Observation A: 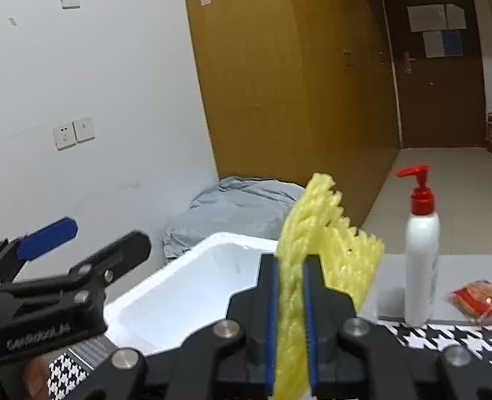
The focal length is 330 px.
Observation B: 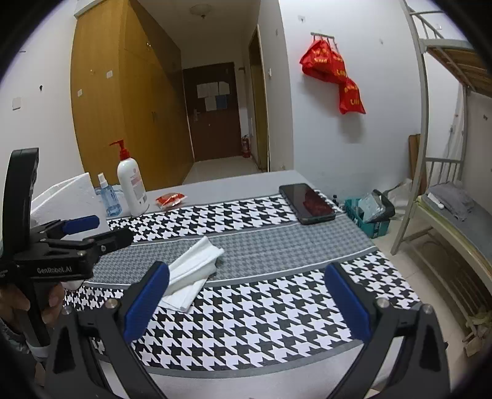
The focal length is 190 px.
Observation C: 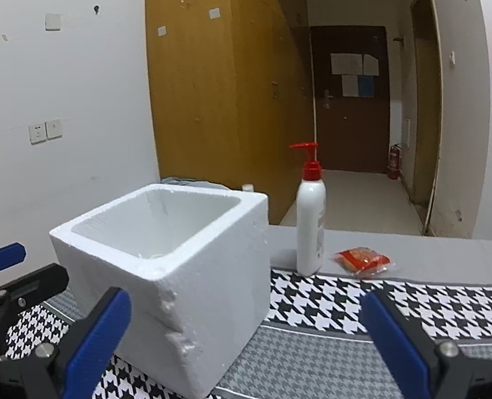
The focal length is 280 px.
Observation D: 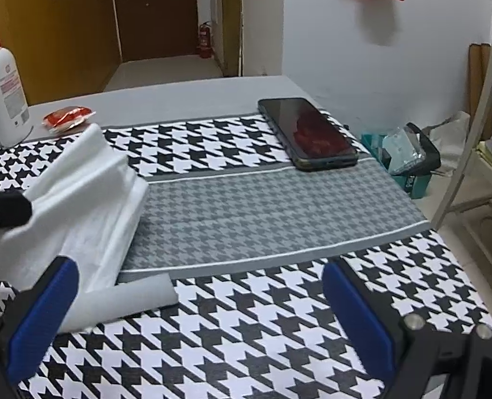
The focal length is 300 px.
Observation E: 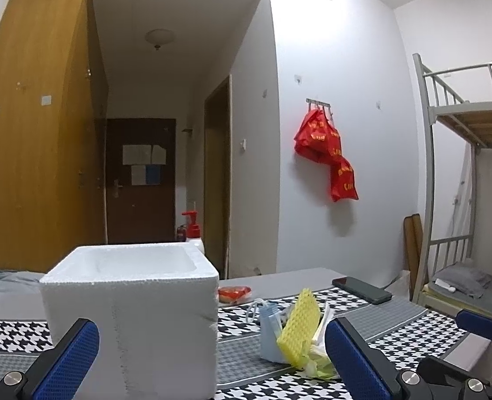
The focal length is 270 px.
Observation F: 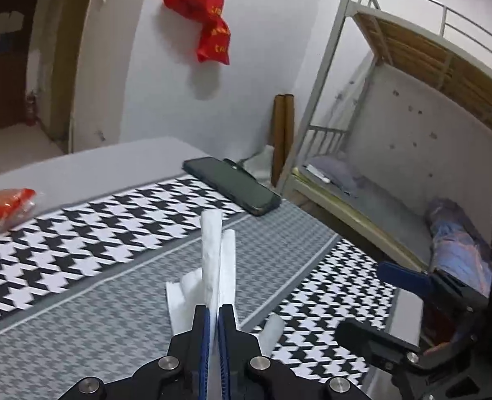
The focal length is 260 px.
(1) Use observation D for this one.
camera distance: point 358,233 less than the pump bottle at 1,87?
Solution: Yes.
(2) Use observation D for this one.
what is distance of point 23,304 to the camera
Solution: About 0.2ft.
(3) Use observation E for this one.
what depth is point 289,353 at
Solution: About 1.0ft.
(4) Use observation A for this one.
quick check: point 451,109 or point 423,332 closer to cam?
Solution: Point 423,332.
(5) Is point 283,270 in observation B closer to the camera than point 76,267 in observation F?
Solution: No.
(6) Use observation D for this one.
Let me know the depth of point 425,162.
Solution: About 4.2ft.
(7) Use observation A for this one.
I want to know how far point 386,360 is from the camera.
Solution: About 0.2ft.
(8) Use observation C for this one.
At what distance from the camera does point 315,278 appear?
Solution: About 1.4ft.
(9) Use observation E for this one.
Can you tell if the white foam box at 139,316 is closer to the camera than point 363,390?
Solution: No.
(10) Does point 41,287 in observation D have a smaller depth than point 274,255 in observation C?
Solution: Yes.
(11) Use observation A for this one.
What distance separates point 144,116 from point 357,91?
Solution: About 4.6ft.
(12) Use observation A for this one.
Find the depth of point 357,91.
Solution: About 6.7ft.
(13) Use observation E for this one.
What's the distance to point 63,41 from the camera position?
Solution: About 3.8ft.
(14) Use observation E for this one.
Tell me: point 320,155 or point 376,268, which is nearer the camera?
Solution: Point 320,155.
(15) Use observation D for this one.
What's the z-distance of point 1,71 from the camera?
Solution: About 0.9ft.
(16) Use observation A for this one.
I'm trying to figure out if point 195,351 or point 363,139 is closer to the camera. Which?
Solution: Point 195,351.
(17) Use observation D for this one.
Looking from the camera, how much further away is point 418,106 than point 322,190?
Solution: About 4.1ft.
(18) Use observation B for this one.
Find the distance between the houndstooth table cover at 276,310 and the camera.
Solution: About 0.6ft.
